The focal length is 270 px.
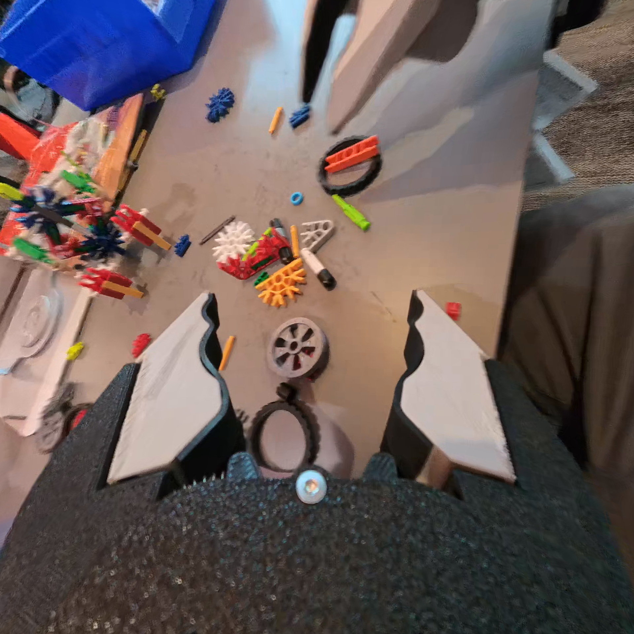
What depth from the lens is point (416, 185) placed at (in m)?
0.165

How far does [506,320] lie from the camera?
263mm

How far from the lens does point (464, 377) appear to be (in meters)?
0.080

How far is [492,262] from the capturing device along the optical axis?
137 millimetres

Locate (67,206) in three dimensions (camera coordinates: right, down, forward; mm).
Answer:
(-208, -92, 222)

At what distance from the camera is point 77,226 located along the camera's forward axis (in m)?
0.236

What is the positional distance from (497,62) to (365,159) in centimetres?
9.2

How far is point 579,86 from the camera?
0.769 metres

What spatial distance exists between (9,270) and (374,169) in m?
0.568

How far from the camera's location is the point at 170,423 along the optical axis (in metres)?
0.067

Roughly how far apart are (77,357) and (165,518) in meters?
0.316

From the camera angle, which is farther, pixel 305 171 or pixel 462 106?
pixel 305 171

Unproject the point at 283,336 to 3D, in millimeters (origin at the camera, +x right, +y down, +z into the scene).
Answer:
(-22, 12, 172)

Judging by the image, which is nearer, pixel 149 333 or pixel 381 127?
pixel 381 127

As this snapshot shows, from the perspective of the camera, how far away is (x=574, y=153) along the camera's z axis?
0.774 m

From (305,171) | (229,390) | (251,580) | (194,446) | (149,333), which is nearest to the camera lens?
(251,580)

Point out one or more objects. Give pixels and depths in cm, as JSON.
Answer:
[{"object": "grey spoked wheel hub", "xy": [297, 348], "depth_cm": 16.5}, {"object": "grey table", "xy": [429, 240], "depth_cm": 15.3}, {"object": "black tyre", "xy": [284, 434], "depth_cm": 16.0}, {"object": "blue bin", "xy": [103, 44], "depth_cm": 31.4}]

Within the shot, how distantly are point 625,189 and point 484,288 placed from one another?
244mm
